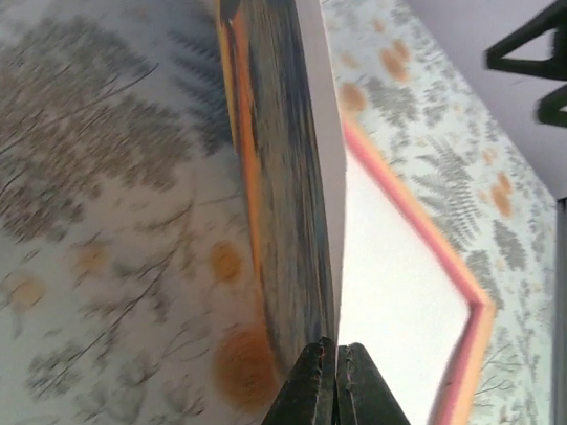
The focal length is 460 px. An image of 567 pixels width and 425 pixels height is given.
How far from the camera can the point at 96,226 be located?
0.701 ft

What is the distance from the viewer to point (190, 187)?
0.828ft

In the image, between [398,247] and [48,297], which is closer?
[48,297]

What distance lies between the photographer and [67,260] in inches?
7.91

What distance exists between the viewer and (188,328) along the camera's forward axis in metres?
0.220

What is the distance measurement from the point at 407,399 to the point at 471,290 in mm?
115

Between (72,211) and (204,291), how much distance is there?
0.071 meters

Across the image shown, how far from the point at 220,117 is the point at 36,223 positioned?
0.414 ft

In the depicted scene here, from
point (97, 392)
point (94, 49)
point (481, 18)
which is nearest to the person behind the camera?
point (97, 392)

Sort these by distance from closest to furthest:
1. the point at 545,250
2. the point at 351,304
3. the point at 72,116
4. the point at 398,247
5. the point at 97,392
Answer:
the point at 97,392, the point at 72,116, the point at 351,304, the point at 398,247, the point at 545,250

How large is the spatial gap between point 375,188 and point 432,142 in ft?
0.436

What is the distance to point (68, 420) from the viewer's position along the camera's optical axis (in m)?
0.178

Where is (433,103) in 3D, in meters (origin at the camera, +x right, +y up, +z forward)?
(0.167, 0.122, 0.489)

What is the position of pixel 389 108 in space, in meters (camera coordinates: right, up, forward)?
(0.102, 0.100, 0.424)

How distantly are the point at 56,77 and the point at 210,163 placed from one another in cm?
8.7

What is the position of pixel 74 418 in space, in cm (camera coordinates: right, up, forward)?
(-7.8, -7.8, 18.0)

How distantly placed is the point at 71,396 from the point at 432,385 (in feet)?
0.736

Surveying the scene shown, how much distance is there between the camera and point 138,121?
0.251 meters

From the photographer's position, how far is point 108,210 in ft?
0.723

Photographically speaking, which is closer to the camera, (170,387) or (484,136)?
(170,387)

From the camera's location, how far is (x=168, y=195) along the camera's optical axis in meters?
0.243

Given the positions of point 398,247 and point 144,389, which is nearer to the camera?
point 144,389

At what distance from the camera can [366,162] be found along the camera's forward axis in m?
0.354
